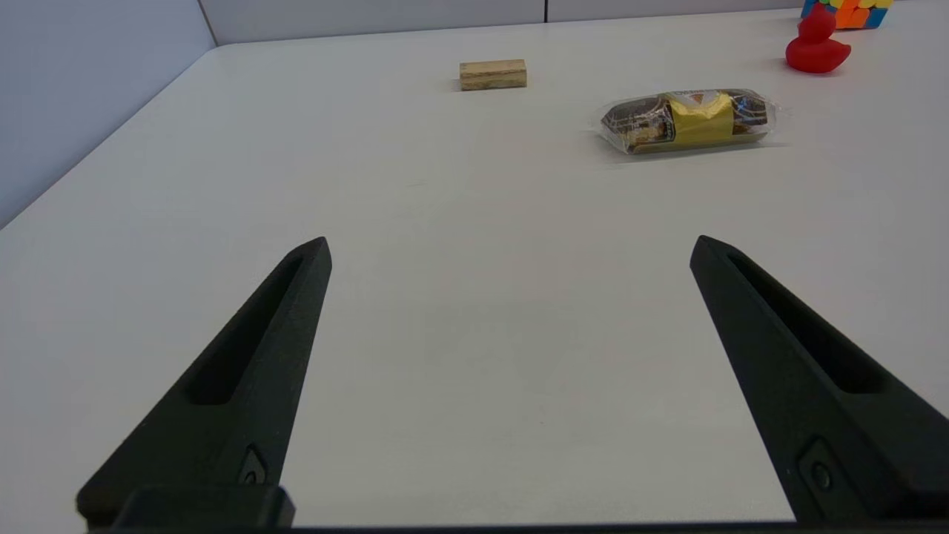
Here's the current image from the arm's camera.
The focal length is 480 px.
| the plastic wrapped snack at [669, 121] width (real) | 4 cm |
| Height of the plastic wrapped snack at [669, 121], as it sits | 3 cm |
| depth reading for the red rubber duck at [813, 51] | 41 cm |
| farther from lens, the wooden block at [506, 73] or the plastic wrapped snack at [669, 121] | the wooden block |
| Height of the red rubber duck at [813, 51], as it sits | 4 cm |
